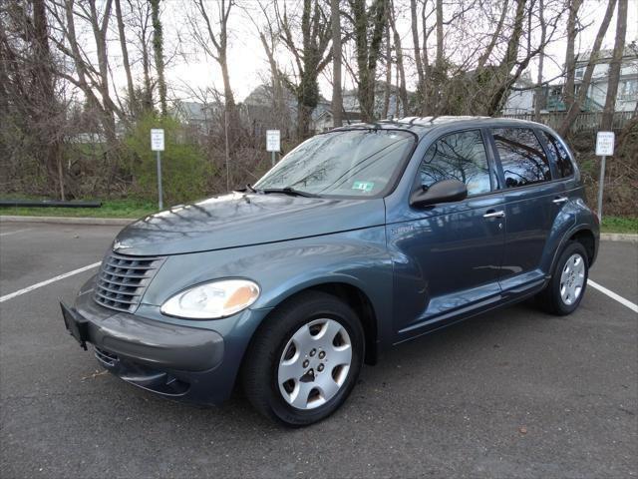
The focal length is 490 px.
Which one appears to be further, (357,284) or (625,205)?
(625,205)

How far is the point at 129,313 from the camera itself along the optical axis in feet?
8.32

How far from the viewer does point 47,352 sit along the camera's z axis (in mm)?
3816

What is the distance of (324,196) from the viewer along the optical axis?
10.6ft

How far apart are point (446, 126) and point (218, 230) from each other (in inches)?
74.0

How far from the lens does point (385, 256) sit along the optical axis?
2936 mm

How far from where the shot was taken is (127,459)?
8.15ft

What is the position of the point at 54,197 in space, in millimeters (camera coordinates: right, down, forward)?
(-8056, -1290, 14922)

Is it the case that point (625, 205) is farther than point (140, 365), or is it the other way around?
point (625, 205)

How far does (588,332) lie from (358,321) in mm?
2531

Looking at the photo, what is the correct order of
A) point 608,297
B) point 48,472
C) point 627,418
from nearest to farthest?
point 48,472 < point 627,418 < point 608,297

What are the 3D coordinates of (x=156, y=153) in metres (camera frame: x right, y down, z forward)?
(-4.36, -2.31, 13.11)

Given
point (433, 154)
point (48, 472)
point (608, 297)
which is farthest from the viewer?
point (608, 297)

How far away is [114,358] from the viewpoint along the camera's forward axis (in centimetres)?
260

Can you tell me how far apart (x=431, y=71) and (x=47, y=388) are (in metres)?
12.7

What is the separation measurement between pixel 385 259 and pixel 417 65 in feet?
41.4

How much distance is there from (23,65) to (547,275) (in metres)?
14.7

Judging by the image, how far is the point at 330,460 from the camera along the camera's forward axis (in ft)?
8.13

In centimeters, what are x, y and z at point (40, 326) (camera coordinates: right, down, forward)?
(-250, 78, 439)

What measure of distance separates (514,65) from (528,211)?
10470 mm

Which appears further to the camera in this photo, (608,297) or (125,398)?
(608,297)

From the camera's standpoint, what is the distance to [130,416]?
9.48ft

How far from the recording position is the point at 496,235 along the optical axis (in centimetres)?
364
